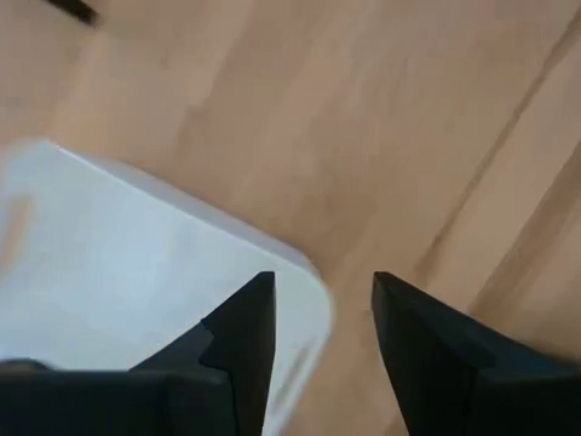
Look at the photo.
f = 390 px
Quick one: depth of pixel (x=331, y=394), in centimetres? A rough figure will do. Roughly 29 cm.
Judge whether pixel (x=564, y=338) lies more than 40 cm away from the camera. No
Camera distance of pixel (x=542, y=206), in centimetres? A rough figure will do. Maybe 27 cm.
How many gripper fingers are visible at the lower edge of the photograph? Two gripper fingers are visible.
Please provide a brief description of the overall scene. The photograph is a blurry close view of a light brown surface with visible grain. A white object with a rounded corner lies at the left, and a small part of a dark object is visible near the upper left corner. Black gripper fingers extend into view from the lower edge.
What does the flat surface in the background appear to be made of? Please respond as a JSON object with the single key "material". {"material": "wood"}
Is it more than 10 cm from the camera to the spot @ (x=125, y=285)? Yes
